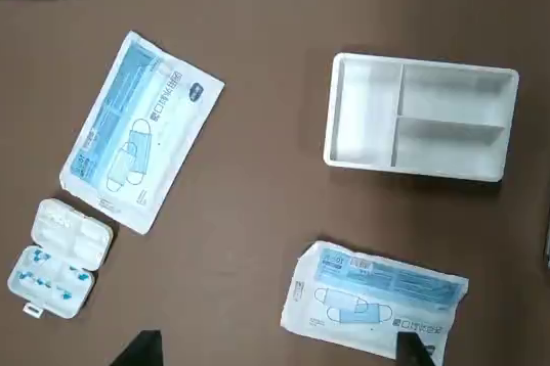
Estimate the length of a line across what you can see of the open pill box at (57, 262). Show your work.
Actual size ~ 11.2 cm
Edge pixels: (25, 249), (94, 278)
Apparent size = sqrt((94 - 25)**2 + (278 - 249)**2) = 75 px
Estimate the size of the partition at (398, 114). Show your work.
Actual size ~ 23.8 cm
Edge pixels: (328, 108), (510, 126)
Apparent size = sqrt((510 - 328)**2 + (126 - 108)**2) = 183 px
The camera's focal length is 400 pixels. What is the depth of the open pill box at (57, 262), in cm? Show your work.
Distance from the camera = focal length * actual size / apparent size = 400 * 11.2 / 75 = 59.7 cm
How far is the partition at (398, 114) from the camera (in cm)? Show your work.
Distance from the camera = focal length * actual size / apparent size = 400 * 23.8 / 183 = 52.0 cm
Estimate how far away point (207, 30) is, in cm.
54.0
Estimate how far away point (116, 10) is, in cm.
54.3
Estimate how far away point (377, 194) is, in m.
0.559
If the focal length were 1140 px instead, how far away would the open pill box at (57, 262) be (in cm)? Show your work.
Distance from the camera = focal length * actual size / apparent size = 1140 * 11.2 / 75 = 170.2 cm
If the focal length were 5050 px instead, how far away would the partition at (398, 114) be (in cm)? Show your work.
Distance from the camera = focal length * actual size / apparent size = 5050 * 23.8 / 183 = 656.8 cm
